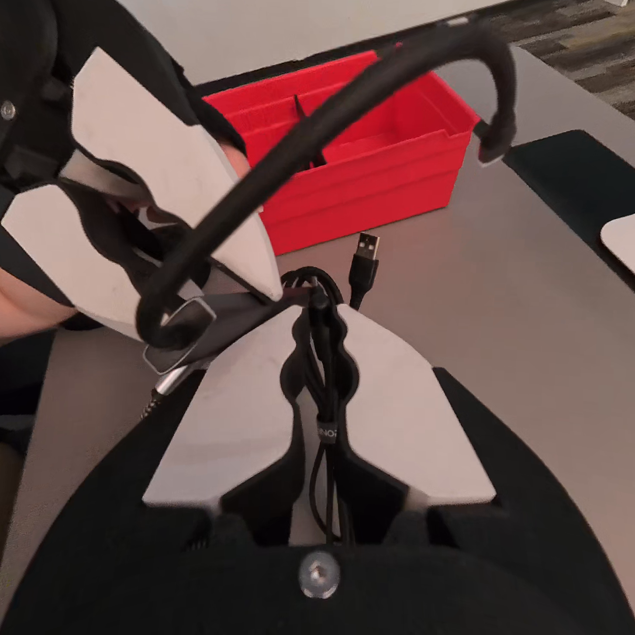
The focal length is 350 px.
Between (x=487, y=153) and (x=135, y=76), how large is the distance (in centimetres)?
11.7

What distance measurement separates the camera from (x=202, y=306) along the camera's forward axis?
0.093 m

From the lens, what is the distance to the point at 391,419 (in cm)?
7.9

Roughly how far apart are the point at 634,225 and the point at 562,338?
0.544ft

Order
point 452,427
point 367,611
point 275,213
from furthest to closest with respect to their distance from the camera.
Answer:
point 275,213 → point 452,427 → point 367,611

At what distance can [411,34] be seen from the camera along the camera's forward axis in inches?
99.48

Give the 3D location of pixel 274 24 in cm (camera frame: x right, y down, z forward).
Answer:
(-27.4, -185.0, 232.4)

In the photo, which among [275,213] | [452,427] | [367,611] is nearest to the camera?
[367,611]

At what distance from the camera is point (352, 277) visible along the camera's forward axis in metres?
0.159

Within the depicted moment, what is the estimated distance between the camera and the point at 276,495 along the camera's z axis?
7.0 cm

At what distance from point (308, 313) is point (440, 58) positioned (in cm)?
8.7

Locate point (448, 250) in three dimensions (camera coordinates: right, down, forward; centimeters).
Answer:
(14.4, -7.2, 38.6)

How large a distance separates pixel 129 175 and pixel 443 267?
1.060ft

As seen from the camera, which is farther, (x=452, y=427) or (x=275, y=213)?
(x=275, y=213)

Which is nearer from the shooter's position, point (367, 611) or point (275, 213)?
point (367, 611)

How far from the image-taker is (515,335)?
12.41 inches

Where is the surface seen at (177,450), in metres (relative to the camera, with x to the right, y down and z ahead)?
(-0.029, 0.028, 0.073)

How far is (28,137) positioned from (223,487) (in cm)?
13.7

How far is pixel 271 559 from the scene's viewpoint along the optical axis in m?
0.051

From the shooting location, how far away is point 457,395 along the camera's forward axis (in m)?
0.085

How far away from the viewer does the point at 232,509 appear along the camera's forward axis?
0.063 m

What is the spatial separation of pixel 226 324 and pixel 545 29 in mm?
3253
